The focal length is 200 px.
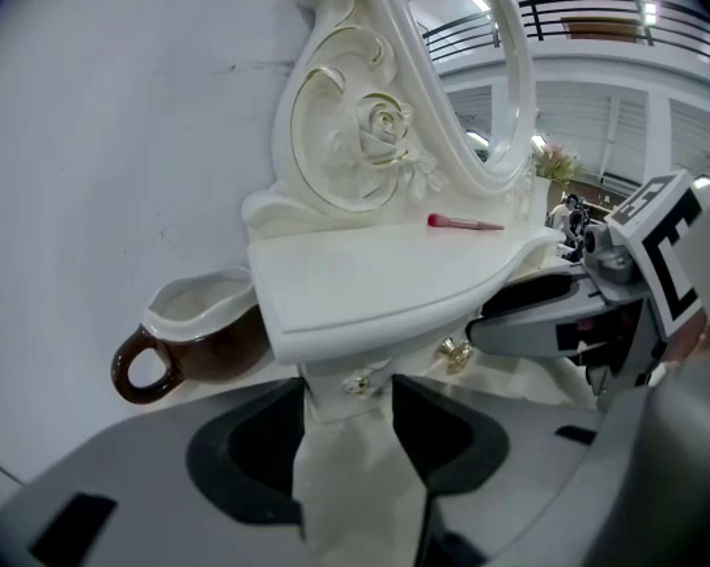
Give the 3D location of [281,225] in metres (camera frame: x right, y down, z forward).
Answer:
(-0.061, -0.049, 0.155)

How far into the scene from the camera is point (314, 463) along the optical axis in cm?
8.9

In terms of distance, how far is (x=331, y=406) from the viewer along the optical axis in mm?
97

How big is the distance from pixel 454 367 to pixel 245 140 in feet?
0.853

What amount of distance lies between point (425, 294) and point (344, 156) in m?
0.145

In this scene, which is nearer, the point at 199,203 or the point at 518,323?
the point at 518,323

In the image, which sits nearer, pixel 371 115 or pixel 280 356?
pixel 280 356

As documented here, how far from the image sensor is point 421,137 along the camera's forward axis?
0.193m

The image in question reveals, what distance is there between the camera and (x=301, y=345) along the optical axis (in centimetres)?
5.9

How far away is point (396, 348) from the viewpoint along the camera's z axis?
95 millimetres

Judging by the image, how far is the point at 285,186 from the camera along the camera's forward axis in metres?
0.146

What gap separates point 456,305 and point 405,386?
0.138 ft

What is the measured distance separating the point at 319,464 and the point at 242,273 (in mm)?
158

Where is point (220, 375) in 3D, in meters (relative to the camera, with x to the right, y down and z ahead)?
(-0.101, 0.070, 0.122)

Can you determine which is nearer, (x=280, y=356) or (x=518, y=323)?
(x=280, y=356)

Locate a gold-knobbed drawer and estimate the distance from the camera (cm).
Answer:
(349, 379), 9.0 cm

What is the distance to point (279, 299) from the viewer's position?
7.5 centimetres

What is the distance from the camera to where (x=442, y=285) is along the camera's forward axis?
91 mm
